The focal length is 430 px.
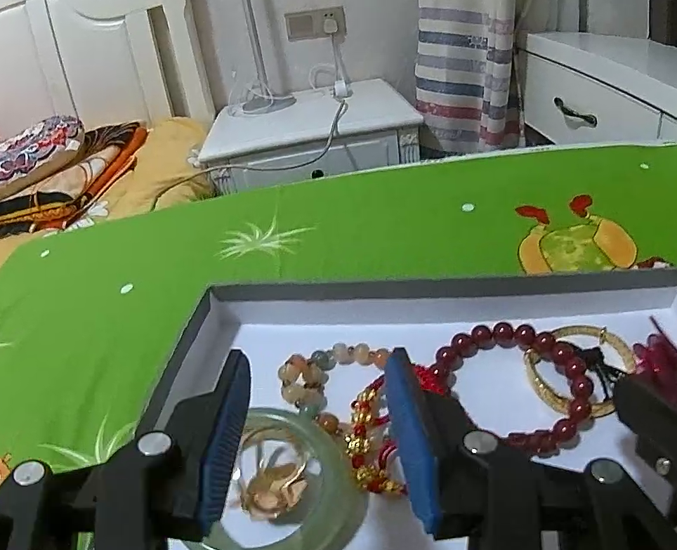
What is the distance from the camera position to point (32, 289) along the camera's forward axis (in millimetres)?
324

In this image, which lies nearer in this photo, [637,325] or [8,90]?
[637,325]

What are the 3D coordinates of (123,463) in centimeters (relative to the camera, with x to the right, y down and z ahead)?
(-3.8, 3.4, 6.6)

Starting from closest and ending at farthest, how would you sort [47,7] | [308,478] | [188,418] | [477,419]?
[188,418] → [308,478] → [477,419] → [47,7]

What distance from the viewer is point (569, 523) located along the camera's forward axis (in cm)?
6.4

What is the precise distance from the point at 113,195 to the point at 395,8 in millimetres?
960

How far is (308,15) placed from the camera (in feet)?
3.652

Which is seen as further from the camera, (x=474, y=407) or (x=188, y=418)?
(x=474, y=407)

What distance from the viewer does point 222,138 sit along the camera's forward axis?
101.3 centimetres

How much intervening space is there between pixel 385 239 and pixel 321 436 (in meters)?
0.173

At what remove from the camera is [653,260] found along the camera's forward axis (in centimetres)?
25.5

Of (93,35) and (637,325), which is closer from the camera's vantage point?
(637,325)

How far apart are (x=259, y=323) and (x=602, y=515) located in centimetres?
22.1

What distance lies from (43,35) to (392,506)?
4.857 ft

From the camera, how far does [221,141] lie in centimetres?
100.5

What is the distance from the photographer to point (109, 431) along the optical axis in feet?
0.678

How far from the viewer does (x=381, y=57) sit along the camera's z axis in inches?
47.99

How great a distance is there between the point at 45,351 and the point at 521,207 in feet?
1.254

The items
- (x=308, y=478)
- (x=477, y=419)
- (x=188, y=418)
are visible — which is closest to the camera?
(x=188, y=418)

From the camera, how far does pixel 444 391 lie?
0.614 feet

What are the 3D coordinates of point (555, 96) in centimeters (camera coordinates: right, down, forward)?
(41.3, -32.9, 69.3)

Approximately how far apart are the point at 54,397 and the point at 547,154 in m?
0.472

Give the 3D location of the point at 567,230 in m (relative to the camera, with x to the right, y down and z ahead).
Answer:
(0.175, -0.032, 0.297)
